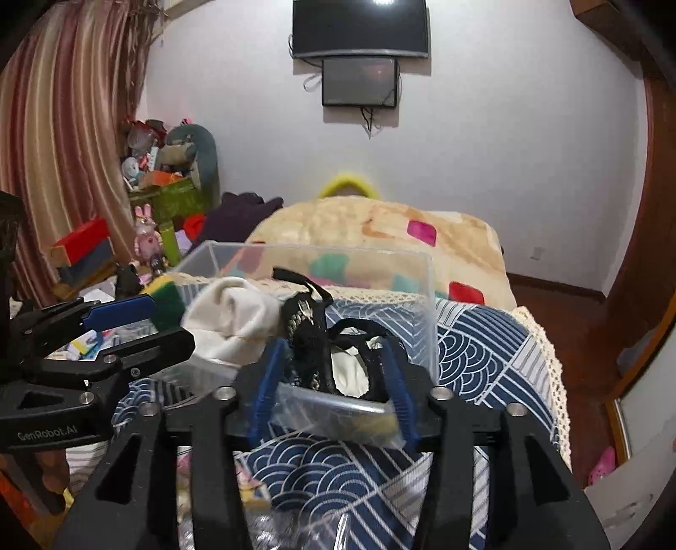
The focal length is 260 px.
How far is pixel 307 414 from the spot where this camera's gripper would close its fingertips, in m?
0.05

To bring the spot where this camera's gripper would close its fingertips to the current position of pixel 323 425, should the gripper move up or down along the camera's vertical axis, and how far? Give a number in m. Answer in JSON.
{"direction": "down", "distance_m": 0.059}

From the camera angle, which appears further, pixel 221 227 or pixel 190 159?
pixel 190 159

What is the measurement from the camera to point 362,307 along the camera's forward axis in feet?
0.95

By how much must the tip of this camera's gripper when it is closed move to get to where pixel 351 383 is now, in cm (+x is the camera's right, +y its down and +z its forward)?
(1.2, 2.7, 2.3)

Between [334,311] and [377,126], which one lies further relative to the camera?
[377,126]

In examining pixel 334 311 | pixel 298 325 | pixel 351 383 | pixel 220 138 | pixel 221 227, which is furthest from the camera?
pixel 220 138

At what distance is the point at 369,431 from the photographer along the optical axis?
147 millimetres

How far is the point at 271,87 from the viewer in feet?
3.94

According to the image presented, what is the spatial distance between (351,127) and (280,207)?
0.76 metres

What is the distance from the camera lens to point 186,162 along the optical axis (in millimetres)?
1389

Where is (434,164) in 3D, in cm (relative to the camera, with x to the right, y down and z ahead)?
(56.8, -63.5, 125.5)

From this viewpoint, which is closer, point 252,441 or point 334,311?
point 252,441

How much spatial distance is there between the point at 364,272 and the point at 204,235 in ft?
2.00

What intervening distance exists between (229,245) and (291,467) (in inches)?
9.53

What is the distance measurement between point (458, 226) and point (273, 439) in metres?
0.72

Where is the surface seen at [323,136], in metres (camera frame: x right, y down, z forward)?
(-0.042, -0.817, 1.320)

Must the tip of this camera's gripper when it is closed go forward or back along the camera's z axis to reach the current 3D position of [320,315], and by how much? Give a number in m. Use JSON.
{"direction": "forward", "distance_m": 0.055}

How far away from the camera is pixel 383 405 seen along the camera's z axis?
4.76 inches

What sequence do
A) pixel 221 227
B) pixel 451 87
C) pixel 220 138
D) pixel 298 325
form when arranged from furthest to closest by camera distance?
1. pixel 220 138
2. pixel 451 87
3. pixel 221 227
4. pixel 298 325

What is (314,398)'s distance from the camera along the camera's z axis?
12.7 cm

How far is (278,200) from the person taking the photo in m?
0.87

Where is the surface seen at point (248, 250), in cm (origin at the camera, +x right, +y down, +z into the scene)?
(-9.4, -3.5, 29.0)

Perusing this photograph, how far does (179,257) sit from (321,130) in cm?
100.9

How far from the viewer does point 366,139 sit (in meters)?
1.28

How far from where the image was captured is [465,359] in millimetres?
198

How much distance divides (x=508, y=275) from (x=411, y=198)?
84.8 centimetres
